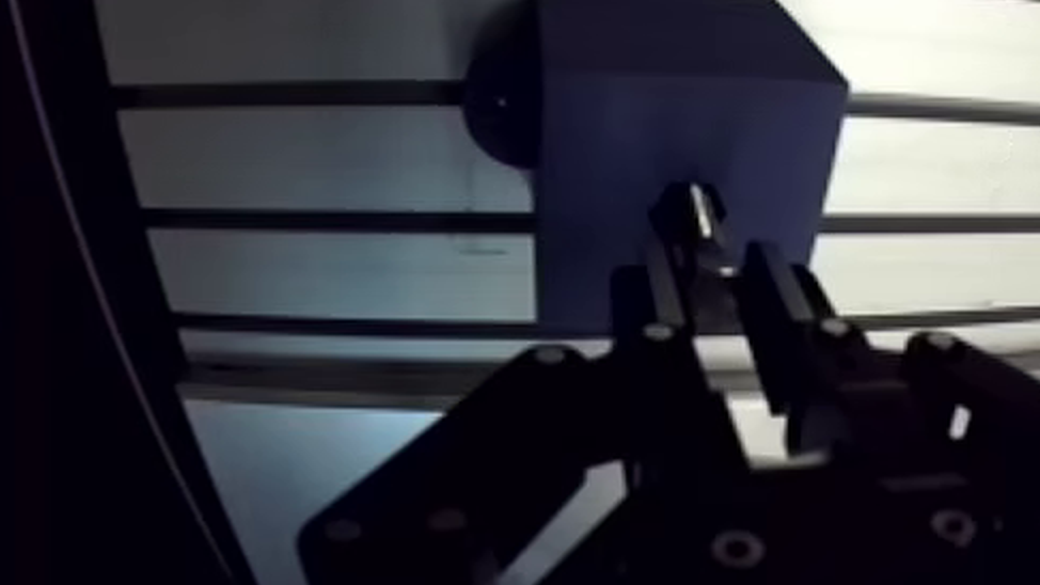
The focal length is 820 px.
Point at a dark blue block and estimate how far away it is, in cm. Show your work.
Pixel: (692, 88)
Endpoints: (539, 160), (831, 160)
Apparent size = 831 − 539 = 292 px
Actual size ≈ 7.4 cm
Depth = focal length × actual size / apparent size = 820 × 7.4 / 292 = 20.8 cm
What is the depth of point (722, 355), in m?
0.33
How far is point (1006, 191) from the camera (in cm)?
29.5
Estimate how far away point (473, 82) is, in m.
0.25
